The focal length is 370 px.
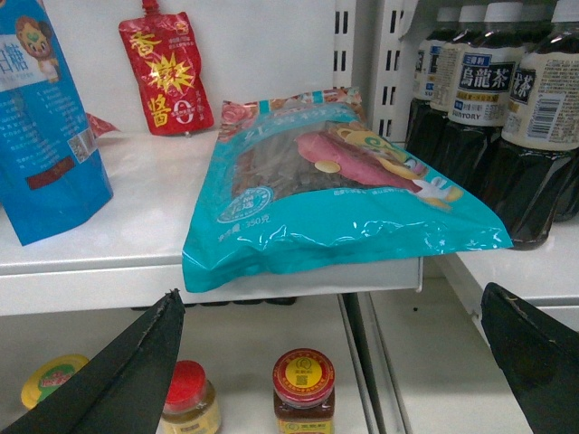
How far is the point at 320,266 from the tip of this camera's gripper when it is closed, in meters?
0.126

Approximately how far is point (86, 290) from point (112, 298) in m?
0.019

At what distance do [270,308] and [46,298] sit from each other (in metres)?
0.403

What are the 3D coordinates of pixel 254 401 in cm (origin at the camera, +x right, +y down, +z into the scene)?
(-5.7, 23.1, 48.3)

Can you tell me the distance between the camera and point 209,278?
8.72 inches

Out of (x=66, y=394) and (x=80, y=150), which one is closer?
(x=66, y=394)

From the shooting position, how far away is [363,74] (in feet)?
1.814

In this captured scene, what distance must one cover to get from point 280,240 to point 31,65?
228mm

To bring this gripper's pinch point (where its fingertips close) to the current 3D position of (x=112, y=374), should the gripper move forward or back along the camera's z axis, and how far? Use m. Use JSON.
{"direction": "back", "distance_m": 0.032}

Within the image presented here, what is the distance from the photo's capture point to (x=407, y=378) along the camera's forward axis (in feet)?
1.670

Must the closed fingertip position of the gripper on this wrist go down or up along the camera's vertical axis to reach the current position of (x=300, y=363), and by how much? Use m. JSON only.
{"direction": "down", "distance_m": 0.125}

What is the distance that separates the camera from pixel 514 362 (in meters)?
0.086

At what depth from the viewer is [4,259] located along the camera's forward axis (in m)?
0.259

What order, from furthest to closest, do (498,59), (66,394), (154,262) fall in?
(498,59), (154,262), (66,394)

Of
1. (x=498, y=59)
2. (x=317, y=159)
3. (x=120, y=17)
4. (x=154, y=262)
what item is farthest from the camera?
(x=120, y=17)

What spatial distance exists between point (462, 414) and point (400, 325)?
152 millimetres

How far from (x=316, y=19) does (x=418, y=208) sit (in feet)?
1.232

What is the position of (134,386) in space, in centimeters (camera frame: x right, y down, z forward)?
(-3.3, 3.2, 7.3)

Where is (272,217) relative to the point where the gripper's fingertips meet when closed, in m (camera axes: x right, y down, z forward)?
(-0.025, -0.030, 0.137)

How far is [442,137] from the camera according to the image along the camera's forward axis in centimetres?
43.8

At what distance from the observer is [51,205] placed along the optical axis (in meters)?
0.278

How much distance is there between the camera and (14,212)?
0.860 feet

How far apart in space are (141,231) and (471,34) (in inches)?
15.34

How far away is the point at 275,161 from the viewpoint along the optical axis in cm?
31.6

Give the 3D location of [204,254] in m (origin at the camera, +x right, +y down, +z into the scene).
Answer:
(-0.059, 0.016, 0.230)

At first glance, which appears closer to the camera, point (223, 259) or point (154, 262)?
point (223, 259)

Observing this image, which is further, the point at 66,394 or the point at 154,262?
the point at 154,262
